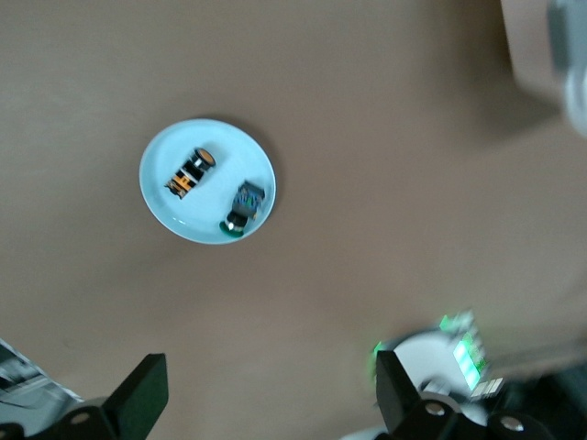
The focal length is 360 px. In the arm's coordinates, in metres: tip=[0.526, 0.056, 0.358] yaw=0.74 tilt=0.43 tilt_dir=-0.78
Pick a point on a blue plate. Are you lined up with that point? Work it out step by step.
Blue plate: at (194, 217)
Going straight down, the gripper lands at: (280, 136)
Gap right in the picture ≈ -0.134 m
Gap up in the picture ≈ -0.117 m
Picture right, in the arm's axes = (cos(yaw), sin(yaw)) = (cos(0.74), sin(0.74)) = (0.738, 0.674)
Picture up, in the arm's axes = (-sin(yaw), cos(yaw)) = (-0.674, 0.738)
Move = gap right · picture right + gap up · picture up = -0.134 · (0.738, 0.674) + (-0.117) · (-0.674, 0.738) = (-0.020, -0.177) m
New position = tip + move = (0.526, 0.056) + (-0.020, -0.177) = (0.506, -0.121) m
Length of the move = √((-0.020)² + (-0.177)²) = 0.178 m
Lined up (within 0.02 m)? 0.178 ≥ 0.02, so no
